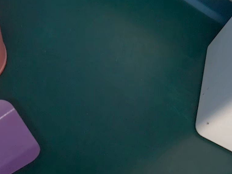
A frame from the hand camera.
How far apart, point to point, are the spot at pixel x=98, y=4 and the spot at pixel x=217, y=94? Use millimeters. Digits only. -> 229
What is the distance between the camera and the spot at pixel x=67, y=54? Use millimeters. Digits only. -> 301
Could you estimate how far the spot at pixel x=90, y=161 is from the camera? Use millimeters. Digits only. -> 229
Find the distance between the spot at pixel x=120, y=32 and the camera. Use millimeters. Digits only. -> 355
